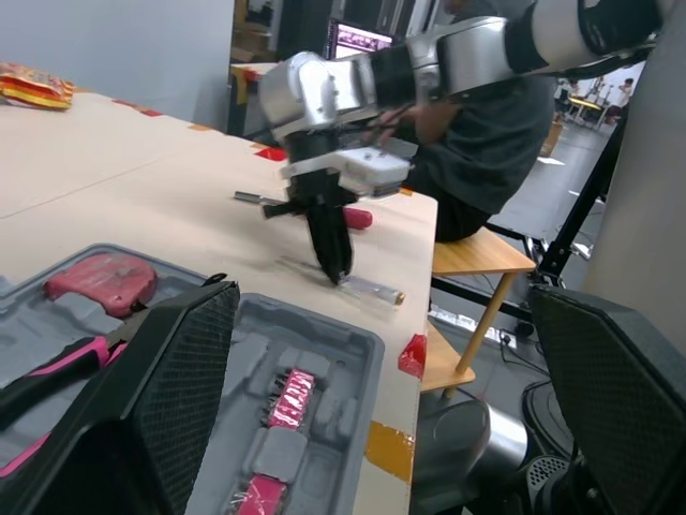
* **more distant of the wooden stool at pixel (x=477, y=251) / the surface at (x=199, y=222):** the wooden stool at pixel (x=477, y=251)
* **the surface at (x=247, y=426) distance from lens:** 24 cm
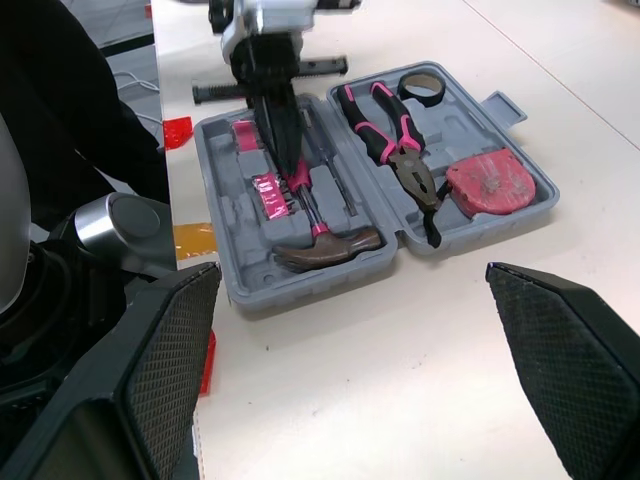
* **more distant of the pliers at pixel (x=413, y=172) / the surface at (x=442, y=236):** the pliers at pixel (x=413, y=172)
* **the black tape roll at pixel (x=425, y=87) distance from lens:** 37 cm
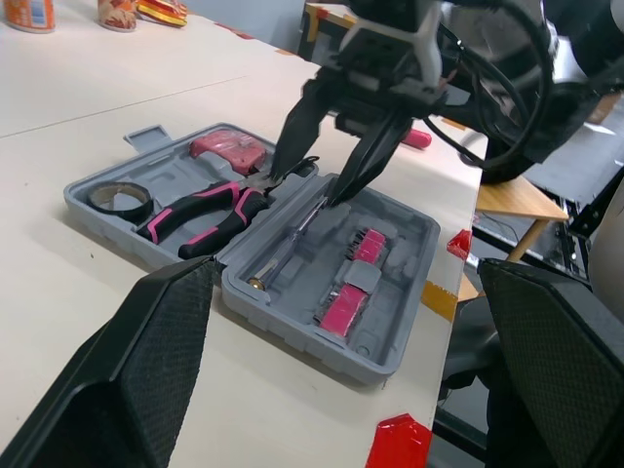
* **more distant of the case at pixel (x=292, y=327) / the surface at (x=410, y=163):** the surface at (x=410, y=163)
* **the surface at (x=531, y=314) distance from lens:** 8 cm
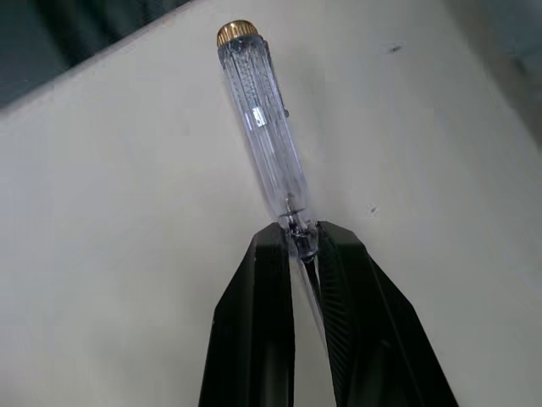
* **the surface at (x=164, y=231) distance from lens:** 10 cm
